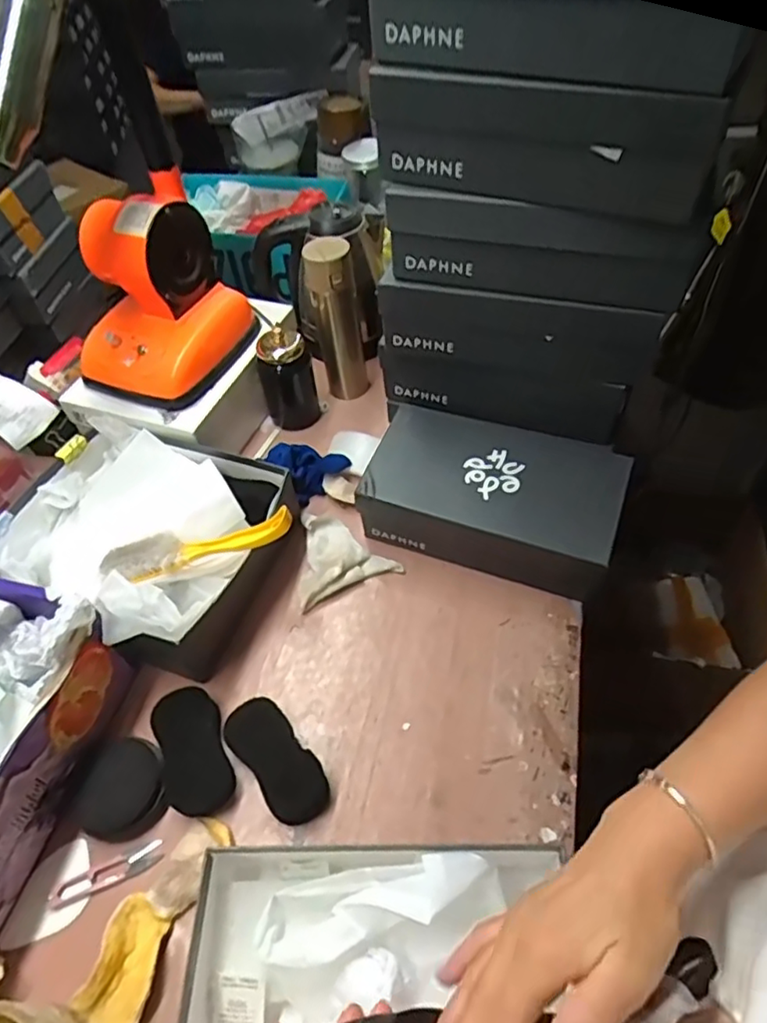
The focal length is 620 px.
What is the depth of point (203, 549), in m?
0.68
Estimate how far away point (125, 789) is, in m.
0.60
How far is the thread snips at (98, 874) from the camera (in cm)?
59.7
